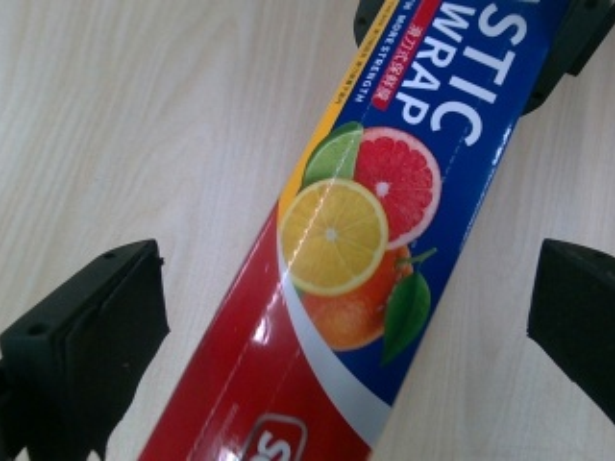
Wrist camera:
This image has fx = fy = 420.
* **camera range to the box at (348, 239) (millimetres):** 110
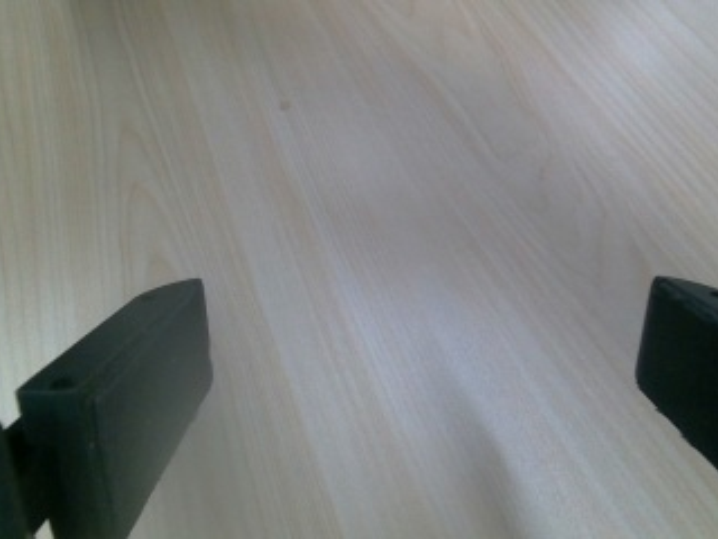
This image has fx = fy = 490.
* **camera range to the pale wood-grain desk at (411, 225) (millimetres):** 210
